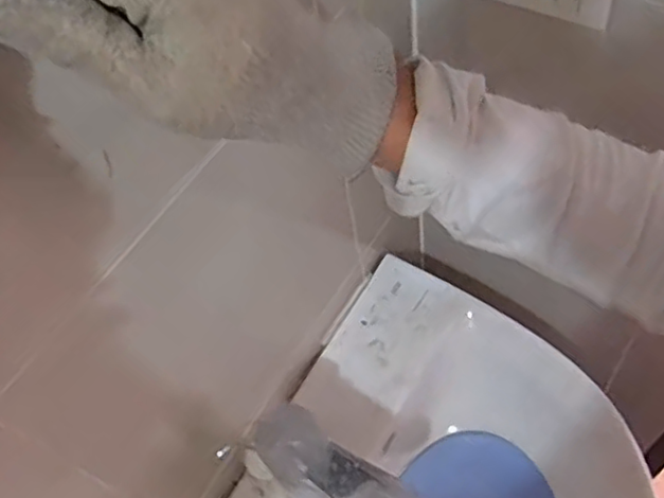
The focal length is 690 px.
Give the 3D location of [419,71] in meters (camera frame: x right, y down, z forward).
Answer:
(0.041, -0.083, 0.316)

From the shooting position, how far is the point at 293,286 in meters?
0.737

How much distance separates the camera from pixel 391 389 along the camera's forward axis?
0.699 meters

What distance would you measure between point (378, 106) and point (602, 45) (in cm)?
28.2

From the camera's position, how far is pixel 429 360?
709 mm

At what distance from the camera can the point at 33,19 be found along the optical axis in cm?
24.5

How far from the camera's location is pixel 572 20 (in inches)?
19.20

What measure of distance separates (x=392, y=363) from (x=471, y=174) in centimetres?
42.3

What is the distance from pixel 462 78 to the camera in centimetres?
31.7

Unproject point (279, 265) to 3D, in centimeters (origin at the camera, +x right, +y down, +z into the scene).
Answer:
(-5.4, 1.7, 73.5)

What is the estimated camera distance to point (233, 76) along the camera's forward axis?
27.4cm

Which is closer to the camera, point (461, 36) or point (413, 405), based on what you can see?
point (461, 36)

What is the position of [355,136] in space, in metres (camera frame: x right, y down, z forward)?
(0.010, -0.049, 0.296)

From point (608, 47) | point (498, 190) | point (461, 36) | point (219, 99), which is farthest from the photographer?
point (461, 36)

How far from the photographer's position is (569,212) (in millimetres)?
330

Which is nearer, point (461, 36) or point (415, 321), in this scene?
point (461, 36)

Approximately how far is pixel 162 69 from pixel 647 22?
352 mm

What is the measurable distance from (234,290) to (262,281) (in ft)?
0.101

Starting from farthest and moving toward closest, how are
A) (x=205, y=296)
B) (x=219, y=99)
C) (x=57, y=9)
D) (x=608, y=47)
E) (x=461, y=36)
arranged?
(x=205, y=296), (x=461, y=36), (x=608, y=47), (x=219, y=99), (x=57, y=9)

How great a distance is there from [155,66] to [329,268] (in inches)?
19.92

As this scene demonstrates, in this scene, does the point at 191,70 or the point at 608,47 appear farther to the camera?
the point at 608,47

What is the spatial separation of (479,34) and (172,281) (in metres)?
0.363

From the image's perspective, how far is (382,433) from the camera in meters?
0.705
